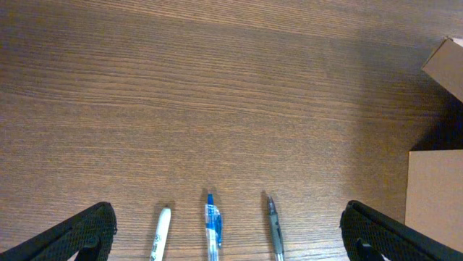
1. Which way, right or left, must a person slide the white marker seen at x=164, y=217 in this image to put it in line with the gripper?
Right.
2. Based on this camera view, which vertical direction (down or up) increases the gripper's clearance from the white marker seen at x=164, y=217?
Up.
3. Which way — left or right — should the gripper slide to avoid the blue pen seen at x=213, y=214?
Right.
